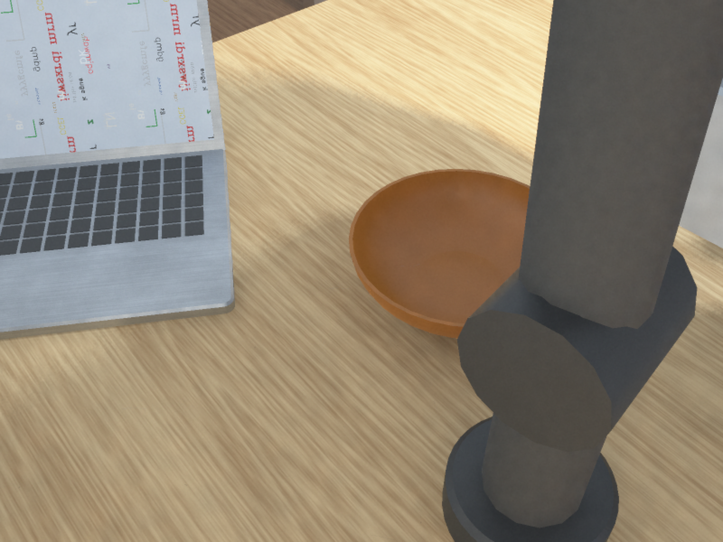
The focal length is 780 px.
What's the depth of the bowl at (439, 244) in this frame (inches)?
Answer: Roughly 26.0 inches.
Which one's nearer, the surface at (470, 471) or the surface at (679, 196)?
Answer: Going with the surface at (679, 196).
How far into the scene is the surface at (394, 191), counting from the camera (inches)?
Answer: Around 25.6 inches.
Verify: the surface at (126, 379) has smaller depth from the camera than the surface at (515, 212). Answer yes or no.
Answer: Yes.
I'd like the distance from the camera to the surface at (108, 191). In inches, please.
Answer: 27.4 inches.
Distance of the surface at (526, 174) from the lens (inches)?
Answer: Close to 28.9 inches.
